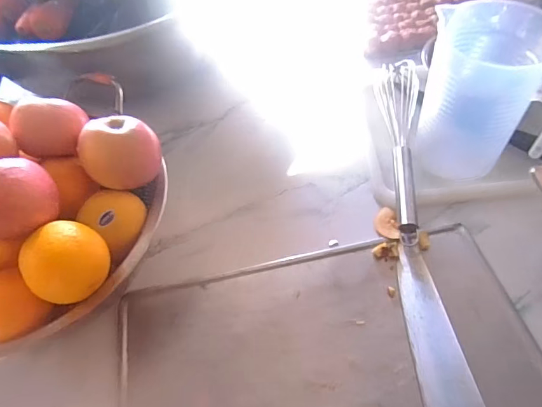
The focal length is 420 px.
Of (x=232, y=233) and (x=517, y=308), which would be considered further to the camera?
(x=232, y=233)

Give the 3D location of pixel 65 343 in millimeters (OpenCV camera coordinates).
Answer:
(-242, 165, 492)

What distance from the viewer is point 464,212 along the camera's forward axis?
0.56 metres

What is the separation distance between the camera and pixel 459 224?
552 millimetres

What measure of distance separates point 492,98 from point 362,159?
0.615 feet

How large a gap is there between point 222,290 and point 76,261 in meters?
0.18

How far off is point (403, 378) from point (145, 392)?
28.1 cm

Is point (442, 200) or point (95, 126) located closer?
point (95, 126)

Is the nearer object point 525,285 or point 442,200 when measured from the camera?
point 525,285

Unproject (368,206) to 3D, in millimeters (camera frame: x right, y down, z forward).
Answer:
(136, 4, 583)

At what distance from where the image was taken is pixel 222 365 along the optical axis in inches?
18.54

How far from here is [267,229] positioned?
0.59m

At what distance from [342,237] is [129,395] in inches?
12.49

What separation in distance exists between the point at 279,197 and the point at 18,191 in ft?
1.10

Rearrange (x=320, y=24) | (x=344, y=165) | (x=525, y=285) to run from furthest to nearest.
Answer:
(x=320, y=24) > (x=344, y=165) > (x=525, y=285)

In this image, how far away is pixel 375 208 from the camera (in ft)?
1.90

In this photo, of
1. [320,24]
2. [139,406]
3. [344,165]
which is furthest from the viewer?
[320,24]

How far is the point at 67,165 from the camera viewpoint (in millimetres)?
487

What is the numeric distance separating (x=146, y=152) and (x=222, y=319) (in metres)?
0.22

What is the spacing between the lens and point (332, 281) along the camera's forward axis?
1.710ft

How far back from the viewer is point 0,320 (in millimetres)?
403

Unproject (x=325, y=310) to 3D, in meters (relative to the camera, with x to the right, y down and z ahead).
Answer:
(0.065, 0.127, 0.500)

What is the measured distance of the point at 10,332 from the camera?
1.344ft
